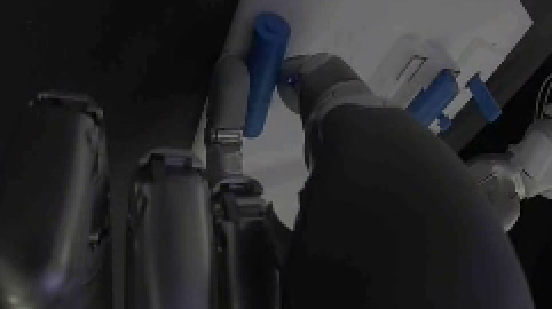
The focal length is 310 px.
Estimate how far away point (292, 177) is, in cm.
22.6
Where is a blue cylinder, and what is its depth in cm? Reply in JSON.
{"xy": [271, 30], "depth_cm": 11.3}
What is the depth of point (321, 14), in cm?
12.8
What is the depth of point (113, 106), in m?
0.12
